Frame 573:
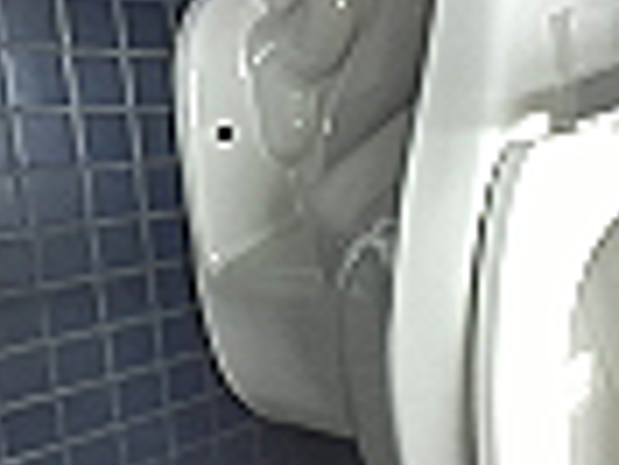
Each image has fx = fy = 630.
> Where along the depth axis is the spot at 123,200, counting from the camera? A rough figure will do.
62 centimetres
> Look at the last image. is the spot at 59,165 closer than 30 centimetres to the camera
nope
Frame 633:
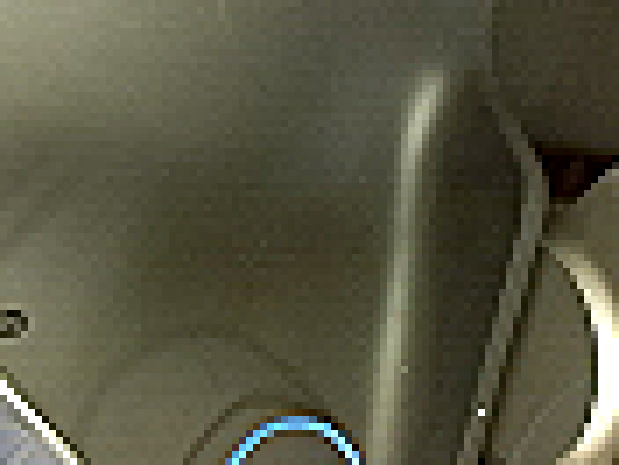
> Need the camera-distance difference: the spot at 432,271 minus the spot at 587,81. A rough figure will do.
-6 centimetres
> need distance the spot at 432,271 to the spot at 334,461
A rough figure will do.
10 centimetres
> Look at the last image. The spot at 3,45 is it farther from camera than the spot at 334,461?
nope
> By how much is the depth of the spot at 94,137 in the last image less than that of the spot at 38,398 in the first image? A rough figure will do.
37 centimetres
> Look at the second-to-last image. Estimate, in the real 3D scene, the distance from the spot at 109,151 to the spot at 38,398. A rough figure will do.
23 centimetres
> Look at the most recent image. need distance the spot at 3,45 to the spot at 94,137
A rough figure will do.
3 centimetres
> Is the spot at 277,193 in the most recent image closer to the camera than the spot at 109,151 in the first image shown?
yep
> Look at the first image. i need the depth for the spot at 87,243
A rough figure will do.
60 centimetres
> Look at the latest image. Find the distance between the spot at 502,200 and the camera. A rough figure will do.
24 centimetres
